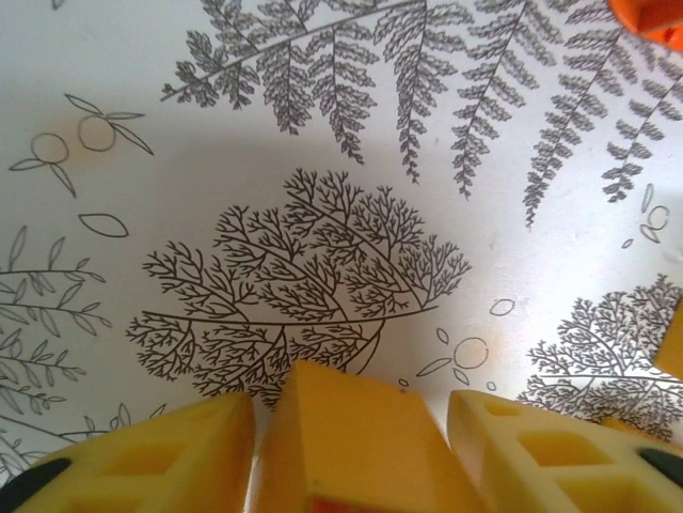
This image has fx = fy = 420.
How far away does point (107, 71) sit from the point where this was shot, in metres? 0.077 metres.
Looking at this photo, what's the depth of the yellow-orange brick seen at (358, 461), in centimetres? 7.1 centimetres.
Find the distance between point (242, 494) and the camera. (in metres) 0.086 metres.
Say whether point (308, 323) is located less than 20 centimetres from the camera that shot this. Yes.
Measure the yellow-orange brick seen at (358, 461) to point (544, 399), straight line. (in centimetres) 6.5 centimetres.
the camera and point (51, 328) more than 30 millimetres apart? Yes.
